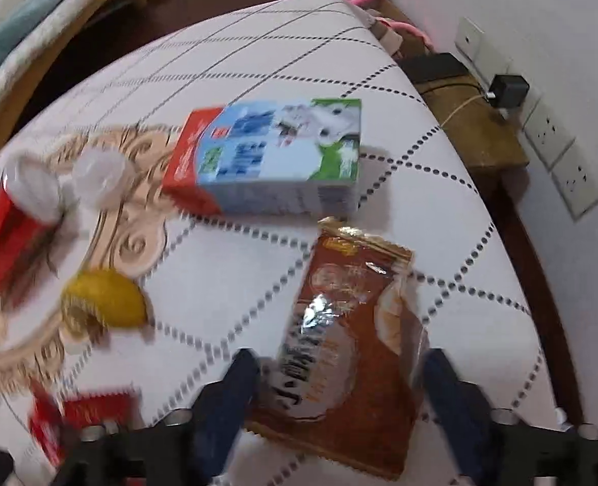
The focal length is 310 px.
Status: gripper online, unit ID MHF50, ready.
<question>what is distance of the point at column 311, row 386 to the camera</question>
<answer>88 mm, roughly.</answer>
<question>So how far away from us is the white checked tablecloth near column 251, row 55 in this picture?</question>
<answer>That's 194 mm.</answer>
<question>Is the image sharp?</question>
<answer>No, it's somewhat blurry.</answer>
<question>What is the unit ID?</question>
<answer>MHF50</answer>
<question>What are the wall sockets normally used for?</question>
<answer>They supply electricity to plugged-in devices.</answer>
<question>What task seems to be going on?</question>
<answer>The gripper seems to be about to pick up a brown snack packet.</answer>
